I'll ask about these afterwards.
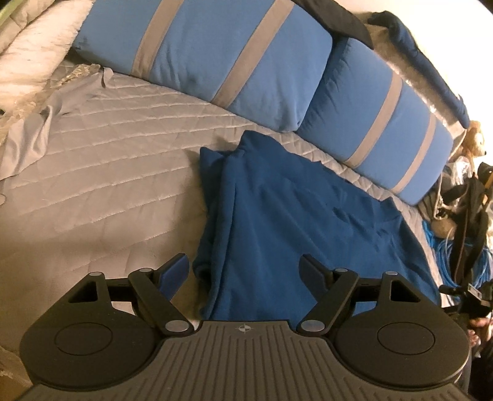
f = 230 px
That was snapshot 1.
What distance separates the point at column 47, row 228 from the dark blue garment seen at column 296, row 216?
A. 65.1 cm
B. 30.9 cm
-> B. 30.9 cm
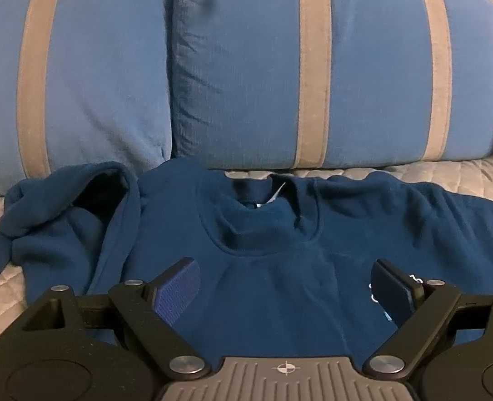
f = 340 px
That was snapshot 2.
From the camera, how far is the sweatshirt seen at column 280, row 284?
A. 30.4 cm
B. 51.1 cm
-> A. 30.4 cm
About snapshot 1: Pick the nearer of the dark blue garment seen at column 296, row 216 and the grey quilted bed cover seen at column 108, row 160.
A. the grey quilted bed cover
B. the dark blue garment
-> A. the grey quilted bed cover
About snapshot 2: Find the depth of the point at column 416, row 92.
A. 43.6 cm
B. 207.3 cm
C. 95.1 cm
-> A. 43.6 cm
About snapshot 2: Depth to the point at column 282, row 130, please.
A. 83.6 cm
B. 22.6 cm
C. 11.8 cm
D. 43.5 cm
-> D. 43.5 cm
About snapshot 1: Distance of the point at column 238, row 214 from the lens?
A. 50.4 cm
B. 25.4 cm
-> B. 25.4 cm
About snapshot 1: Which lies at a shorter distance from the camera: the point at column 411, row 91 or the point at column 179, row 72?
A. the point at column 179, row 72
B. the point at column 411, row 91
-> A. the point at column 179, row 72
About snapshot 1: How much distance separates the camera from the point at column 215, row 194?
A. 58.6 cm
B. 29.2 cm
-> B. 29.2 cm
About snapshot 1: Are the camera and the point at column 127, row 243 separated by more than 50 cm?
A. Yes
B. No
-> B. No
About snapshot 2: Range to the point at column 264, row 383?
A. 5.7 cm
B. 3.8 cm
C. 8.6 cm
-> A. 5.7 cm
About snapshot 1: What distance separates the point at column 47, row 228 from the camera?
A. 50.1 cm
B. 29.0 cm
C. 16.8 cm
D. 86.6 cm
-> C. 16.8 cm
